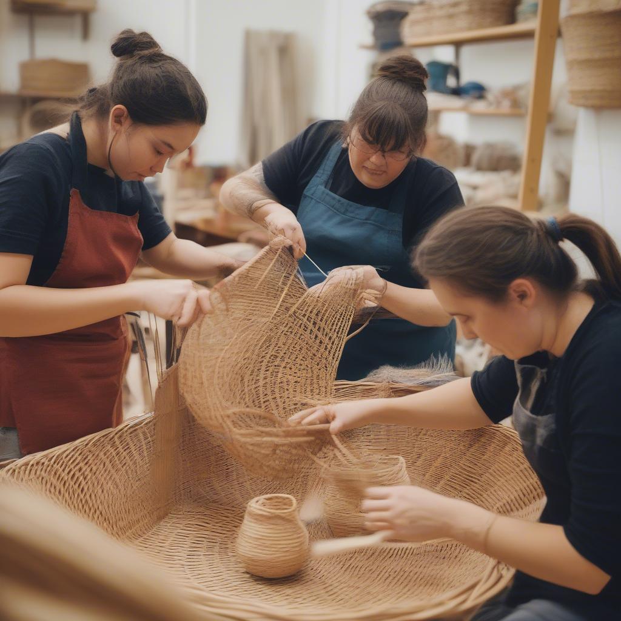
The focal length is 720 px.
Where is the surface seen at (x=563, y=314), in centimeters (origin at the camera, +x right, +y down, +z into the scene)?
(38, 1, 108)

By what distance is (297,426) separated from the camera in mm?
1473

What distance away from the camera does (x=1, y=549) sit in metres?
0.41

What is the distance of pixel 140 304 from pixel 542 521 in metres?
0.79

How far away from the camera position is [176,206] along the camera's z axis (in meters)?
5.20

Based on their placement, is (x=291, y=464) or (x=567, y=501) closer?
(x=567, y=501)

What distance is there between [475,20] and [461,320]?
2.99 metres

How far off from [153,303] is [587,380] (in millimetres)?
762

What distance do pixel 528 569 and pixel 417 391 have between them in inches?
26.2

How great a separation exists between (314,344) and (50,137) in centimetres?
74

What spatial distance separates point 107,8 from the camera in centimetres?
579

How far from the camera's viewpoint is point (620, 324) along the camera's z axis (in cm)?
102

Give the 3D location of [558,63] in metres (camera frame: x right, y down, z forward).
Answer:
(1.30, -1.29, 3.78)

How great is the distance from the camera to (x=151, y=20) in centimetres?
592

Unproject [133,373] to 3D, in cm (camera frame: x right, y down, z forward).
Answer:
(-94, 33, 381)

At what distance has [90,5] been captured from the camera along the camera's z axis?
5.47m

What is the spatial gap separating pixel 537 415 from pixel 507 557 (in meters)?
0.23

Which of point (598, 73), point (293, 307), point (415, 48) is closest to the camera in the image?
point (293, 307)

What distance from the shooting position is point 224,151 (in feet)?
20.8

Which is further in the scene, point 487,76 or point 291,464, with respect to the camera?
point 487,76

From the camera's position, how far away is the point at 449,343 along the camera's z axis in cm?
192

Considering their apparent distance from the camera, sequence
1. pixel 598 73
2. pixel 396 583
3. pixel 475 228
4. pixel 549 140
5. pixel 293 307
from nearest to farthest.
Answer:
pixel 475 228 → pixel 396 583 → pixel 293 307 → pixel 598 73 → pixel 549 140

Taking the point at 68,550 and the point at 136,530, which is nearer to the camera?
the point at 68,550
